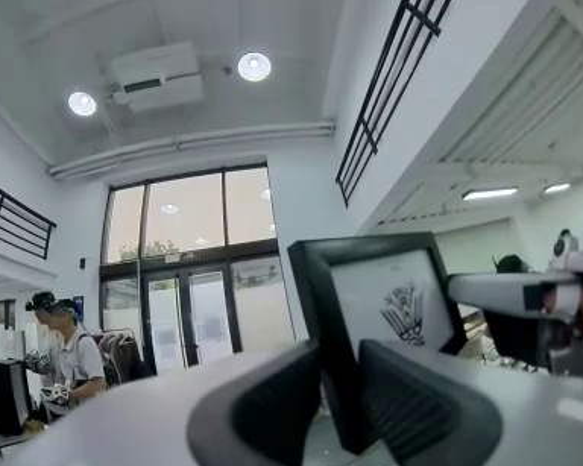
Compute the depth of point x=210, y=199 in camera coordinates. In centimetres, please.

Point x=210, y=199 sits about 446.7 cm away.

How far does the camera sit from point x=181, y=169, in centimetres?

Around 450.1 cm.

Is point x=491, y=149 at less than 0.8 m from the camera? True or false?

false

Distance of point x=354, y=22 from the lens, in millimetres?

The camera is 2488 mm from point x=354, y=22.

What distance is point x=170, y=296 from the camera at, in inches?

Depth: 150.0 in.

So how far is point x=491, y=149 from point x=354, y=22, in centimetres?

It's about 260.4 cm.

